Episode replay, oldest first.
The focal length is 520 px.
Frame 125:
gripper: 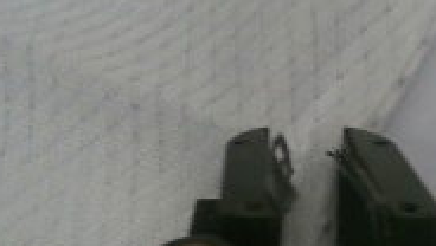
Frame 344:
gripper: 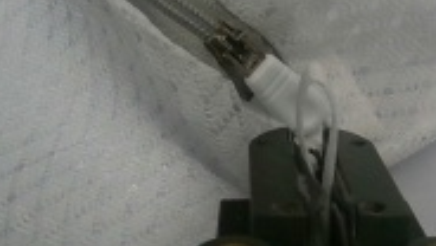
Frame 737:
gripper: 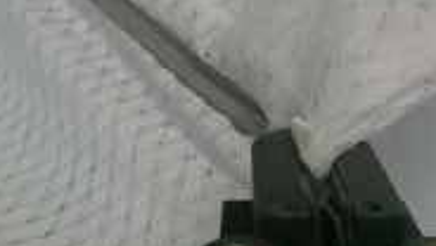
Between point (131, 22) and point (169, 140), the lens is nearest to point (169, 140).
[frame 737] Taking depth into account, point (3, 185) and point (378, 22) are 4.6 inches apart.
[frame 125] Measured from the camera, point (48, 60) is 6.4 inches away.
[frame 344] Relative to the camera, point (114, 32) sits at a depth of 5.2 inches.
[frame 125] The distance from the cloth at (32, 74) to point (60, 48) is 0.5 inches.
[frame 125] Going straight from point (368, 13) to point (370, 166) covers 2.7 inches.
